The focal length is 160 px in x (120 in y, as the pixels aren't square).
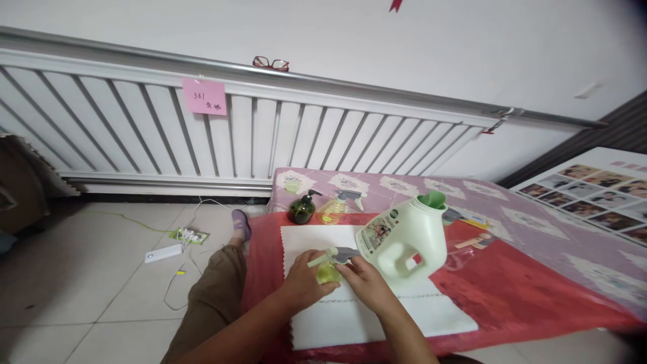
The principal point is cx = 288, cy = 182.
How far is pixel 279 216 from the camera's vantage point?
558 mm

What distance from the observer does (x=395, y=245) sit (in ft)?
1.145

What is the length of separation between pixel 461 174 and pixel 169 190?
6.664 feet

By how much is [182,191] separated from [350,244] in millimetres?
1053

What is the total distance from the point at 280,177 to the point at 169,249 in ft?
2.543

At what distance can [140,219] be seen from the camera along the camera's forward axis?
1009 mm

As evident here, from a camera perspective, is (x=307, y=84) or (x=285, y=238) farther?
(x=307, y=84)

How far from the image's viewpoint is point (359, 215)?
60.7 cm

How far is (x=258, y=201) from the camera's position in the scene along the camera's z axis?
2787mm

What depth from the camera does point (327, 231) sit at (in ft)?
1.657

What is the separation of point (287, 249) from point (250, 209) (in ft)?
2.667

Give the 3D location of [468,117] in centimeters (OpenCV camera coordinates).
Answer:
(84.4, -40.4, 74.5)

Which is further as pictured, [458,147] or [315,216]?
[458,147]

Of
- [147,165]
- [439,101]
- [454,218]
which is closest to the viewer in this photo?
[454,218]

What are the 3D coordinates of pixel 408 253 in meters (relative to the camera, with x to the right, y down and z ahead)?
(0.277, 0.218, 0.367)

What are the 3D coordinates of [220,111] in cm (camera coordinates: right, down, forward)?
(-27.1, -37.5, 63.4)

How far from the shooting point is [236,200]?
119.7 centimetres

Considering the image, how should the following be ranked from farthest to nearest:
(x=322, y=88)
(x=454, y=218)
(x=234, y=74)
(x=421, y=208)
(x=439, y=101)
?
(x=439, y=101) → (x=322, y=88) → (x=234, y=74) → (x=454, y=218) → (x=421, y=208)

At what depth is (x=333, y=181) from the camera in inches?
32.62

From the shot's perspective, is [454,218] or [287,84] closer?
[454,218]

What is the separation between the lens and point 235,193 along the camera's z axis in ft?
3.637

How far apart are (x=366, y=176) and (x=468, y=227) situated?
0.489 metres

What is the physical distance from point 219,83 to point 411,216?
0.788m
